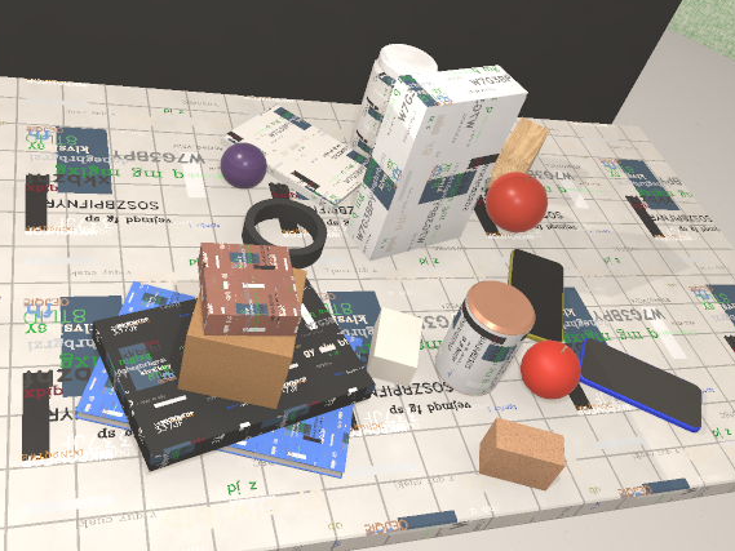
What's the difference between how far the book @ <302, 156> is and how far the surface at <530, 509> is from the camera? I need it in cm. 28.0 cm
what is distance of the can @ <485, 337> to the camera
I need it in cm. 79.8 cm
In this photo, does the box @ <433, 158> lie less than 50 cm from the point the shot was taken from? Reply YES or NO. NO
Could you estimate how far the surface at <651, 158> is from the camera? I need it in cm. 133.7 cm
